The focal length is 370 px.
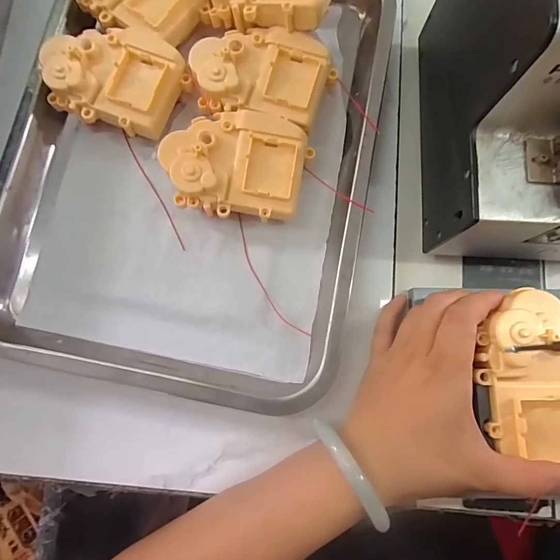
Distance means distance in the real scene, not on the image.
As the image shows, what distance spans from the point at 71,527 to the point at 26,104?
1.177ft

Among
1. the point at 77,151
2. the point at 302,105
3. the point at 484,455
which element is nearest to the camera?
the point at 484,455

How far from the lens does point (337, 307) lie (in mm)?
251

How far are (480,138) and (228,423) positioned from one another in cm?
23.6

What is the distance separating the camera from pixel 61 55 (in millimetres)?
260

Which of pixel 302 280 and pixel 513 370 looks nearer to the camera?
pixel 513 370

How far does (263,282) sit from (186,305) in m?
0.058

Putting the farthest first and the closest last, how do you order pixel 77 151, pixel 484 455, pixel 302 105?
pixel 77 151 → pixel 302 105 → pixel 484 455

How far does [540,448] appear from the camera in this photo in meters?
0.200

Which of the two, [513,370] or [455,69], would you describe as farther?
[455,69]

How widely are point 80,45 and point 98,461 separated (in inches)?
11.57

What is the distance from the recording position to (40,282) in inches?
10.63

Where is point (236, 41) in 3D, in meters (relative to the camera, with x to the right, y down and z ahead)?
(-0.031, -0.172, 0.269)

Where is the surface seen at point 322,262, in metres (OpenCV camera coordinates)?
(0.031, -0.013, 0.269)

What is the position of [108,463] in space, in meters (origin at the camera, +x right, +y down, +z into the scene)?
(-0.119, 0.127, 0.259)

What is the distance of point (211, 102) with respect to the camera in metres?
0.267

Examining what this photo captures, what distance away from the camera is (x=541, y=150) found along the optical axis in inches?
8.11

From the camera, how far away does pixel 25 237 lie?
273 mm

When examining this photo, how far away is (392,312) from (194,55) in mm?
228

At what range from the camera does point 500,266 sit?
27.8cm

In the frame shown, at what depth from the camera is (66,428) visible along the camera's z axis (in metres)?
0.265

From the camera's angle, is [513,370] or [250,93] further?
[250,93]

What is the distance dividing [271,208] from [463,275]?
0.150 m
